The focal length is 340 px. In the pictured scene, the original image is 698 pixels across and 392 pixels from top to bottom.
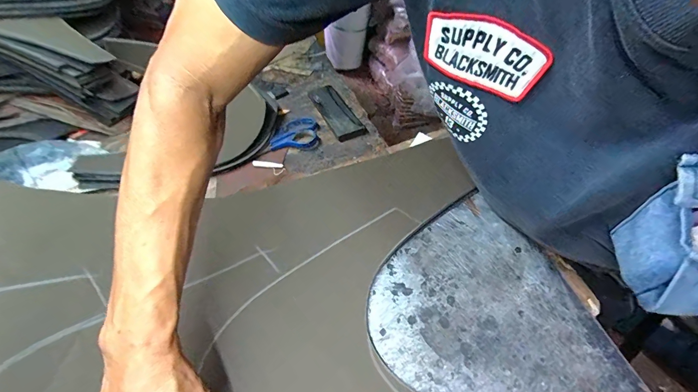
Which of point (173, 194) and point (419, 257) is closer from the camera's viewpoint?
point (173, 194)

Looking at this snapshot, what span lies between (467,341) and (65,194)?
0.482 metres

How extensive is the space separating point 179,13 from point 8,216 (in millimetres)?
282

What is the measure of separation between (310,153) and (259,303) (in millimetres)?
264

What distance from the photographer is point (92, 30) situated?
1.946 ft

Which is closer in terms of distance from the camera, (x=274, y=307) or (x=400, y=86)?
(x=274, y=307)

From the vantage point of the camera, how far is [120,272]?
27.1cm

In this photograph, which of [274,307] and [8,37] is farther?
[8,37]

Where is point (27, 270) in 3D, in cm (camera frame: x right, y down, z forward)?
(-32.4, 7.4, 33.9)

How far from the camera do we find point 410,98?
164.2 cm

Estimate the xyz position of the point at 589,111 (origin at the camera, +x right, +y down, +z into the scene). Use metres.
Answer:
(0.146, -0.051, 0.203)

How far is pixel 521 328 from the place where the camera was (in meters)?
0.371

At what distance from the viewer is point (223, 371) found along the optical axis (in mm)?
362

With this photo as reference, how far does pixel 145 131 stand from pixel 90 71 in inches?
15.92

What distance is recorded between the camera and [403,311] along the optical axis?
390 mm

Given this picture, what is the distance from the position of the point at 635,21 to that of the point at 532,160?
122 millimetres

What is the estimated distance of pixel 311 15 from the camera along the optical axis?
250 mm

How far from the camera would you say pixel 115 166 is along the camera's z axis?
0.556 m

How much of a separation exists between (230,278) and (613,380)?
428 millimetres

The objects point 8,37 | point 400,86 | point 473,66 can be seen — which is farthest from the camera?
point 400,86

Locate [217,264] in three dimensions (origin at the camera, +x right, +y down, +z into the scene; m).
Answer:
(-0.166, 0.086, 0.423)

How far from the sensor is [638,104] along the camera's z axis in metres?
0.178

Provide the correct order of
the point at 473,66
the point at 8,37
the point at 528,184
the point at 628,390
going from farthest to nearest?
the point at 8,37 → the point at 628,390 → the point at 528,184 → the point at 473,66
